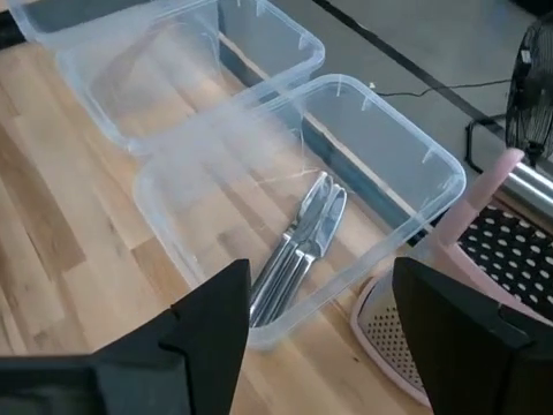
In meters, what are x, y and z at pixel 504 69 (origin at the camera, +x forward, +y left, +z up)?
(2.031, -1.282, 0.776)

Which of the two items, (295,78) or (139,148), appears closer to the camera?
(139,148)

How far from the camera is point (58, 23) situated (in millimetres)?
686

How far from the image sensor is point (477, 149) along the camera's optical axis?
1688 mm

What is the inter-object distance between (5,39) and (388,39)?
6.563ft

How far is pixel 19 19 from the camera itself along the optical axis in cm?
45.8

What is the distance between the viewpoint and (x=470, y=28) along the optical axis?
2.239 meters

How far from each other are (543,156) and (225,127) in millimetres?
1364

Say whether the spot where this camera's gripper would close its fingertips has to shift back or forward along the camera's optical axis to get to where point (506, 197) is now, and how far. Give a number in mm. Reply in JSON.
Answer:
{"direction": "forward", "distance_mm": 91}

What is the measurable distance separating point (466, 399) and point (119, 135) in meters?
0.354

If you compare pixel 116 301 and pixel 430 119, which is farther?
pixel 430 119

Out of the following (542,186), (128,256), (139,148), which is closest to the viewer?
(542,186)

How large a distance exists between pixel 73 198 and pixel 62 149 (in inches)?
3.62

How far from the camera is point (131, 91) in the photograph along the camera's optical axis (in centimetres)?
54.2

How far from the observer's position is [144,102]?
1.897 feet

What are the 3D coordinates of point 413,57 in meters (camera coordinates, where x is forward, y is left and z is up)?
(2.070, -0.773, 0.850)

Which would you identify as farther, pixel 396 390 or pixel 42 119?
pixel 42 119

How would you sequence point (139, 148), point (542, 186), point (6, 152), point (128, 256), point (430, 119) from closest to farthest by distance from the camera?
point (542, 186) < point (139, 148) < point (128, 256) < point (6, 152) < point (430, 119)

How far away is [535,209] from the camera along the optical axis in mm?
192

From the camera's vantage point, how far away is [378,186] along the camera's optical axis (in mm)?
473

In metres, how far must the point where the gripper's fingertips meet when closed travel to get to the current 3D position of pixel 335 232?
0.365

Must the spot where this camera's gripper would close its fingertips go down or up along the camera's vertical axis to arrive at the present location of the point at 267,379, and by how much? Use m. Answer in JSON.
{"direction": "down", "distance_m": 0.156}

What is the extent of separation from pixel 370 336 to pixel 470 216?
200 millimetres

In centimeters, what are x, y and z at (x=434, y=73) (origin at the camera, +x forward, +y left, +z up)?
(199.9, -86.9, 73.5)

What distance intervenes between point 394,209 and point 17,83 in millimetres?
611

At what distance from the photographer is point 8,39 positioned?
25.74 inches

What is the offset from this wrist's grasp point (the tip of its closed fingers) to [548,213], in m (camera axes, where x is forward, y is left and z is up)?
(0.080, -0.128, 0.015)
